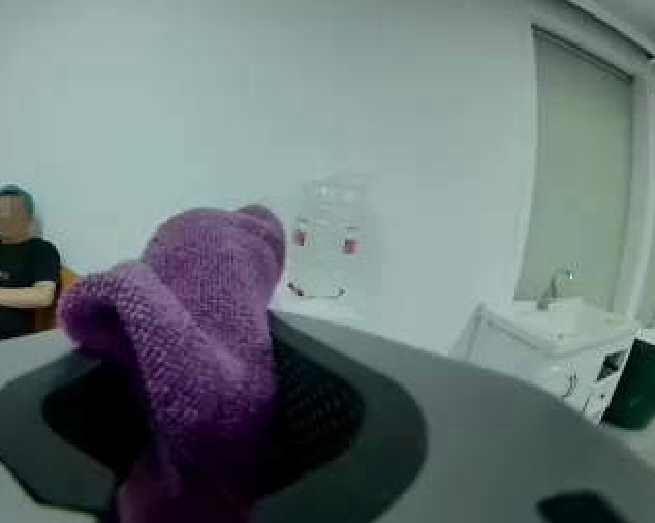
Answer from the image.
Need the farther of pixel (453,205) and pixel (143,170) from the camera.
Pixel (453,205).
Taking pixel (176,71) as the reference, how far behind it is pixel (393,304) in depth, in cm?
62 cm.
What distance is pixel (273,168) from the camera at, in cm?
152 cm.
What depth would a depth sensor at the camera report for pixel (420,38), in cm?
158 cm.
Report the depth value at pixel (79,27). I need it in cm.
101 cm.
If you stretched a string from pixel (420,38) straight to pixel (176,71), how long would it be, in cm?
144 cm.
